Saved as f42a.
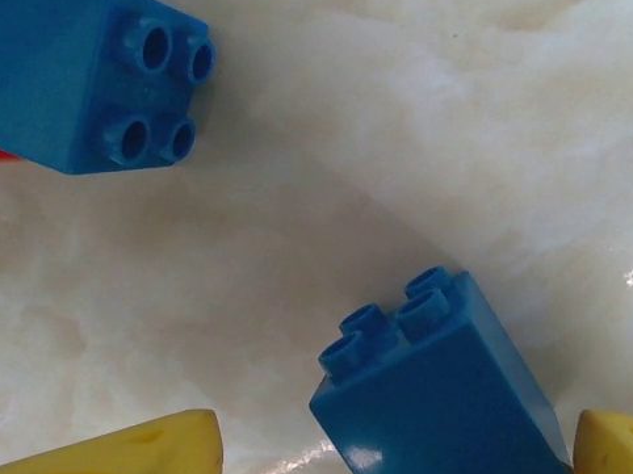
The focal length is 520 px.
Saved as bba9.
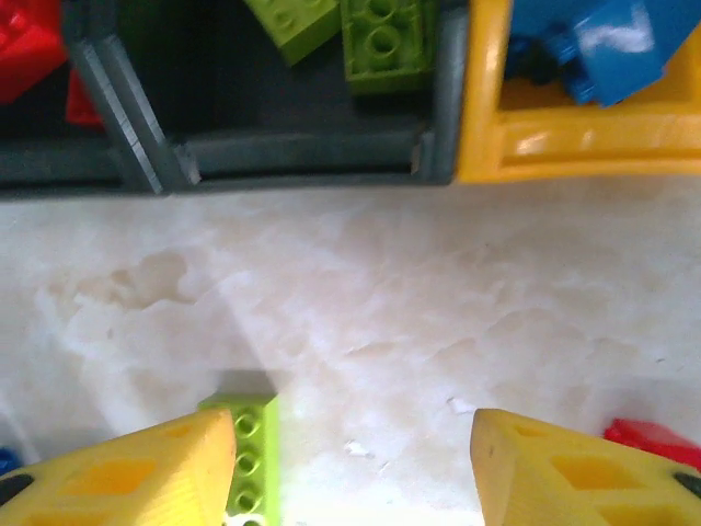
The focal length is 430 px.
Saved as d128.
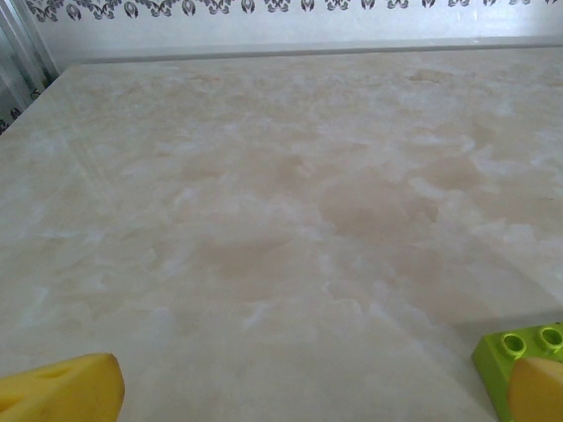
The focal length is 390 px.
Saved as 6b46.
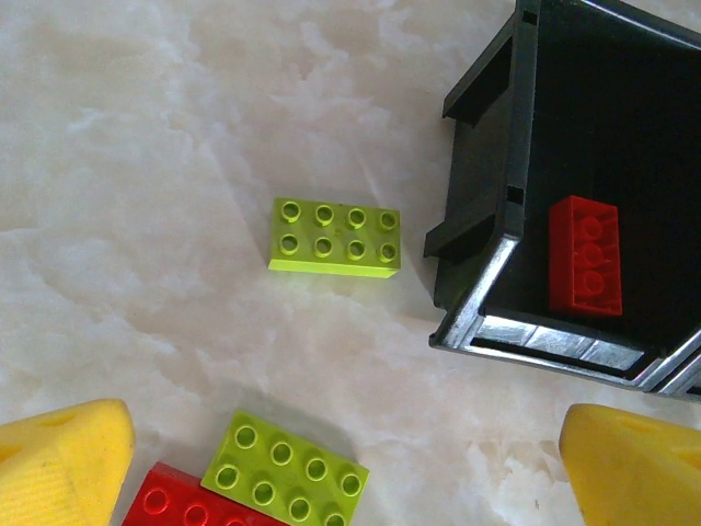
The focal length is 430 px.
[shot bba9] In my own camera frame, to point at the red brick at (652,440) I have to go down.
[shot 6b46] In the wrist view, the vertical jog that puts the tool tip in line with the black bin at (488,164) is 0.027 m up.
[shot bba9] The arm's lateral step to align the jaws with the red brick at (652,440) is 0.117 m right.
